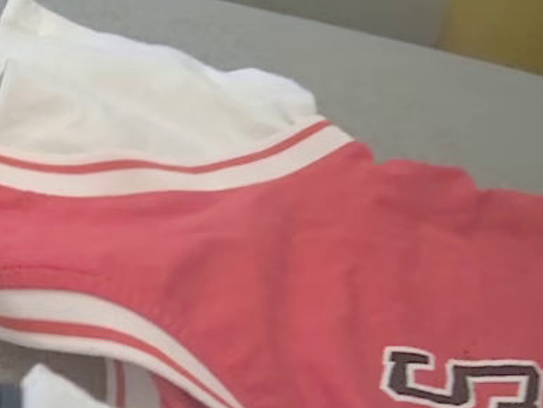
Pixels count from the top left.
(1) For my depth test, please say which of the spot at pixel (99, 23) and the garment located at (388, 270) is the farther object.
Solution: The spot at pixel (99, 23) is further.
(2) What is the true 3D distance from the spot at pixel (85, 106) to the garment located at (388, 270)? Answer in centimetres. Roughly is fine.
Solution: I'd say 12 cm.
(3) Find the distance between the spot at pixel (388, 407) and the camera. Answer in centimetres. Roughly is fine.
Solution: 24 cm or so.
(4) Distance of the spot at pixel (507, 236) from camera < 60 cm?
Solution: Yes.
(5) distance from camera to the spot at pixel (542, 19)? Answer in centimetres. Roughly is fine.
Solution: Around 72 cm.
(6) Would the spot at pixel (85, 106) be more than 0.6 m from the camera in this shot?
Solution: No.
